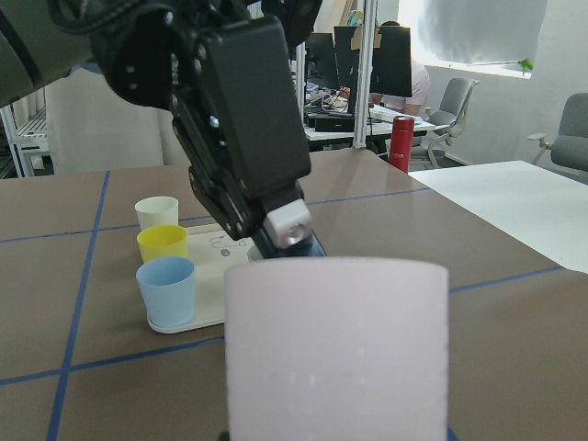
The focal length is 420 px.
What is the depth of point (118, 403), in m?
0.480
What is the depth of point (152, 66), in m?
0.211
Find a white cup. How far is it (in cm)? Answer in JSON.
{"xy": [337, 340], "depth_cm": 10.4}
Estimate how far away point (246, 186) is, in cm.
18.8
